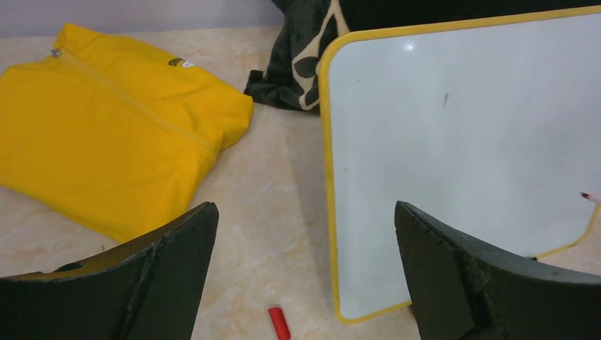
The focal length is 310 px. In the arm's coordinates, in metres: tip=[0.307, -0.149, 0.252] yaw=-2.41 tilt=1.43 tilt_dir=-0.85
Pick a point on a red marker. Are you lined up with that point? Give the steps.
Red marker: at (276, 313)
Going straight down, the gripper lands at: (285, 296)
Gap right in the picture ≈ -0.009 m
Gap up in the picture ≈ -0.019 m
Picture right, in the arm's axes = (cos(yaw), sin(yaw)) = (cos(-2.41), sin(-2.41)) = (-0.744, -0.668)
Picture up, in the arm's axes = (-sin(yaw), cos(yaw)) = (0.668, -0.744)
Move = gap right × picture right + gap up × picture up = -0.009 × (-0.744, -0.668) + (-0.019) × (0.668, -0.744) = (-0.006, 0.020) m
Goal = tip + move = (0.307, -0.149) + (-0.006, 0.020) = (0.301, -0.129) m
Length of the move = √((-0.006)² + 0.020²) = 0.021 m
Lined up (within 0.02 m)? 0.021 ≥ 0.02, so no
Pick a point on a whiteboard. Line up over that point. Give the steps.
Whiteboard: at (462, 99)
Going straight down, the gripper lands at: (285, 296)
Gap right in the picture ≈ 0.129 m
Gap up in the picture ≈ 0.115 m
Picture right, in the arm's axes = (cos(yaw), sin(yaw)) = (cos(-2.41), sin(-2.41)) = (-0.744, -0.668)
Picture up, in the arm's axes = (-sin(yaw), cos(yaw)) = (0.668, -0.744)
Move = gap right × picture right + gap up × picture up = 0.129 × (-0.744, -0.668) + 0.115 × (0.668, -0.744) = (-0.019, -0.172) m
Goal = tip + move = (0.307, -0.149) + (-0.019, -0.172) = (0.288, -0.321) m
Length of the move = √((-0.019)² + (-0.172)²) = 0.173 m
Lined up before the move (within 0.02 m)? 0.173 ≥ 0.02, so no
